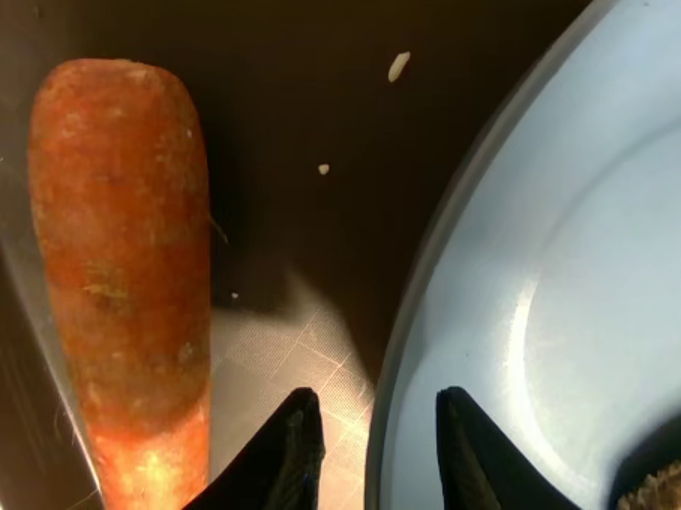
left-right and up-down from the gripper's centerline to the carrot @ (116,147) - 39 mm left; 52 mm up.
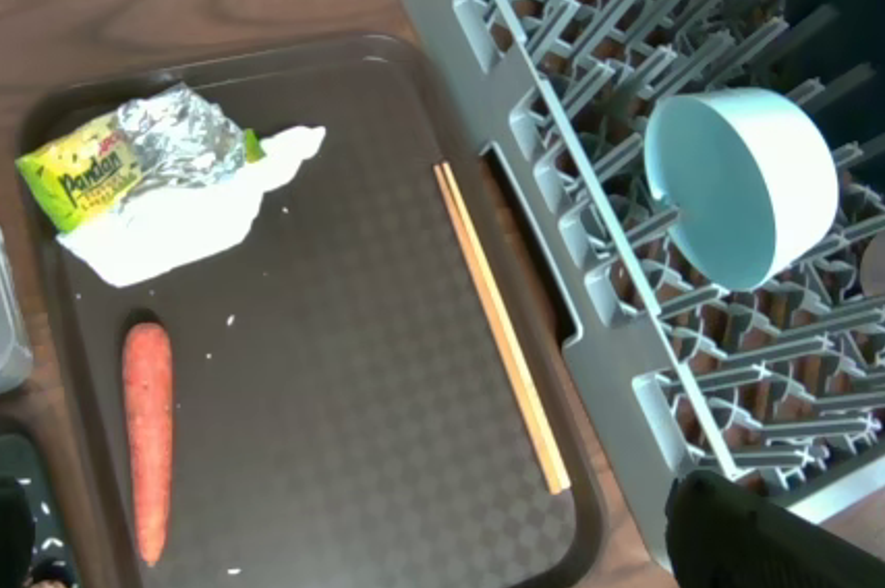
left-right and up-down from the gripper's centerline to the black tray @ (372,526) - 13 mm right; 250 mm down.
